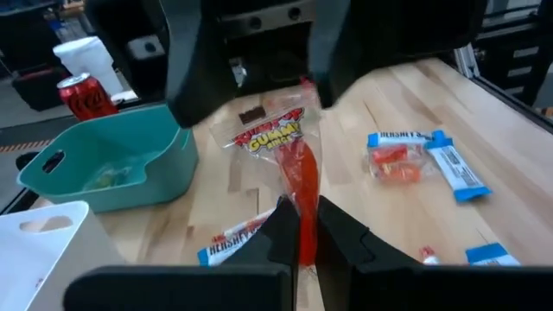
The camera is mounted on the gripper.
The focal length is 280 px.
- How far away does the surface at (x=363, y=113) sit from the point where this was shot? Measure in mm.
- roughly 446 mm
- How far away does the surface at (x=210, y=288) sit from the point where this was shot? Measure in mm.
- roughly 36 mm
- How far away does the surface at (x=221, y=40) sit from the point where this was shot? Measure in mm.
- roughly 137 mm
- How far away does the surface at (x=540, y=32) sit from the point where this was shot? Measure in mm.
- roughly 525 mm
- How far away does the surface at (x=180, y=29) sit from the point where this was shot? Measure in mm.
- roughly 108 mm
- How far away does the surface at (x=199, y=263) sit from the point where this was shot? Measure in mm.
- roughly 288 mm
